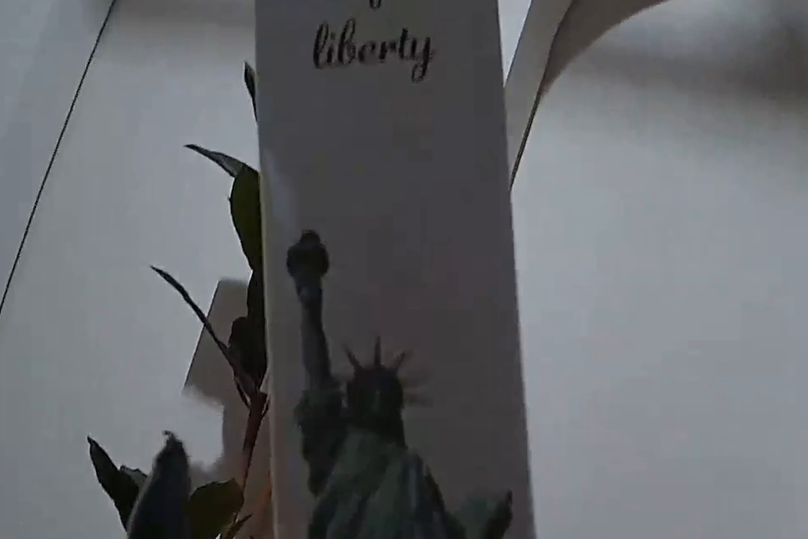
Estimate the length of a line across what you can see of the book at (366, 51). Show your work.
Physical span ≈ 4.0 cm
Opposite edges: (258, 59), (500, 42)
Span in pixels = √((500 - 258)² + (59 - 42)²) = 243 px
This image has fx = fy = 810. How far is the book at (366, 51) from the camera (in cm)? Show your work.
Distance = focal length · physical span / span in pixels = 810 · 4.0 / 243 = 13.3 cm
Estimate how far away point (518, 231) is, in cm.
175.2
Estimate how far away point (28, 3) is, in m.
2.06
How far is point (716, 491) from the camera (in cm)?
153.4
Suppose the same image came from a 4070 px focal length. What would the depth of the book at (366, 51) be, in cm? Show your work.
Distance = focal length · physical span / span in pixels = 4070 · 4.0 / 243 = 67.0 cm
